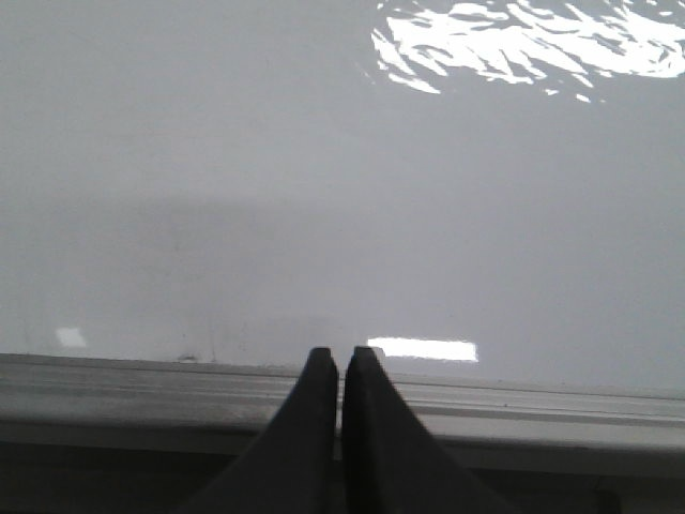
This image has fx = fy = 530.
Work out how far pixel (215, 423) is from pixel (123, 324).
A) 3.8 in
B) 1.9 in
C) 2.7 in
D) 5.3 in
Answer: B) 1.9 in
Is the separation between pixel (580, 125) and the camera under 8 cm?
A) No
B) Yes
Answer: A) No
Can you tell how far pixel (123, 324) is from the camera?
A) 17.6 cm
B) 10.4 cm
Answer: A) 17.6 cm
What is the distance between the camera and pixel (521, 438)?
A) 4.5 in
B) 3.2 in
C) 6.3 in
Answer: C) 6.3 in
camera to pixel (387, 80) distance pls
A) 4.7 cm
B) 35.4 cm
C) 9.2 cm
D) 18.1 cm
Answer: D) 18.1 cm
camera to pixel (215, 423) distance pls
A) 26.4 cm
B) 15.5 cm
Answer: B) 15.5 cm
